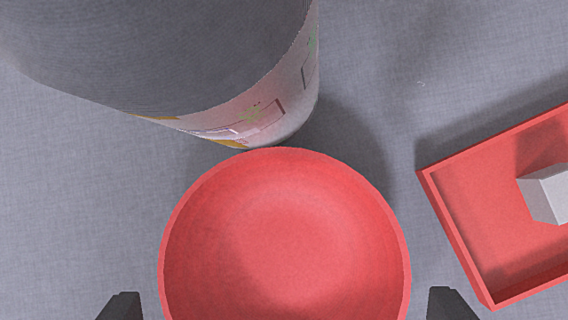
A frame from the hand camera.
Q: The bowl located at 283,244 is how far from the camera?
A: 20 cm
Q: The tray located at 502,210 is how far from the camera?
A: 19 cm
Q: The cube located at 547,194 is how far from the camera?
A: 17 cm
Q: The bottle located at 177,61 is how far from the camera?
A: 6 cm
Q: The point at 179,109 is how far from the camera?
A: 8 cm
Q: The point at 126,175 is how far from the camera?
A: 21 cm
